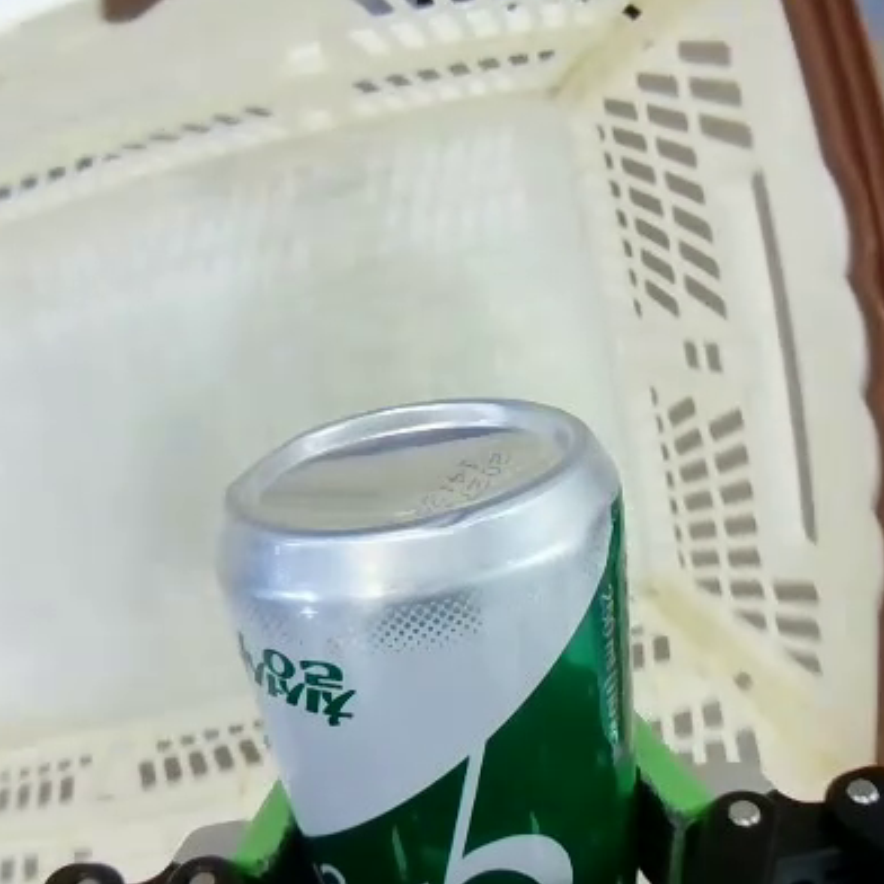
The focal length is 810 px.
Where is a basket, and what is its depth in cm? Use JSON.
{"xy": [138, 219], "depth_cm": 31.6}
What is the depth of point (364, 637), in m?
0.093
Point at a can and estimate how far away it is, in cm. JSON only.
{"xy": [425, 582], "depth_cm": 9.1}
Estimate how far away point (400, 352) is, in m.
0.343
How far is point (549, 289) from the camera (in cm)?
34.4
